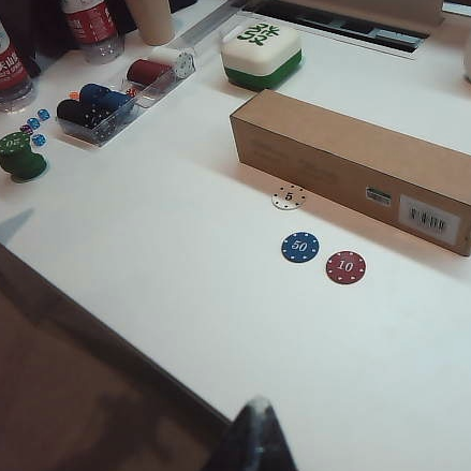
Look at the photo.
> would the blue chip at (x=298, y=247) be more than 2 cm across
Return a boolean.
True
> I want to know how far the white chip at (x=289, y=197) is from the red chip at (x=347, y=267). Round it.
approx 12 cm
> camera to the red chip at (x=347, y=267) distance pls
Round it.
About 47 cm.
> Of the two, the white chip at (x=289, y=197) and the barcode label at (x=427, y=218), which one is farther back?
Farther: the white chip
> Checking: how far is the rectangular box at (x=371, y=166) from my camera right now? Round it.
It's about 47 cm away.
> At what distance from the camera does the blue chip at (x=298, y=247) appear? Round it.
It's about 50 cm away.
